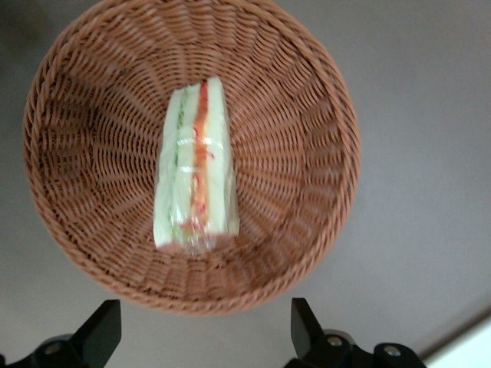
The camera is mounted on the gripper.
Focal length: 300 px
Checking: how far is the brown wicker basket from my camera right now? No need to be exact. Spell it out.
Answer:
Twenty-eight centimetres
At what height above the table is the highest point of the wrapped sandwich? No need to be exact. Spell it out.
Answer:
Thirteen centimetres
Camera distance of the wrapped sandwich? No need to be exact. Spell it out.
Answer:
Nineteen centimetres
